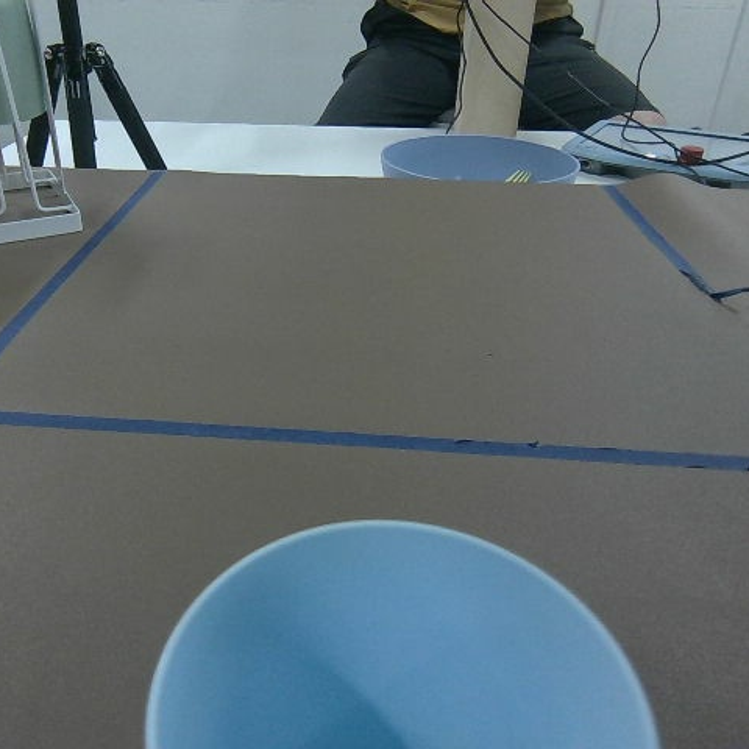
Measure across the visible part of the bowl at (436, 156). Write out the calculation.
Real size: about 19.9 cm
Edge pixels: (381, 155), (578, 160)
Size in the image = sqrt((578 - 381)^2 + (160 - 155)^2) = 197 px
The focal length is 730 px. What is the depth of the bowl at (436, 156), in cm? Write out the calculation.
Depth = focal length * real size / size in the image = 730 * 19.9 / 197 = 73.7 cm
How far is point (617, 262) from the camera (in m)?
0.49
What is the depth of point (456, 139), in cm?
82.1
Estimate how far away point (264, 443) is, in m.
0.32
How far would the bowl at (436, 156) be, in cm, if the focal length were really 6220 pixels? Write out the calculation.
Depth = focal length * real size / size in the image = 6220 * 19.9 / 197 = 628.3 cm
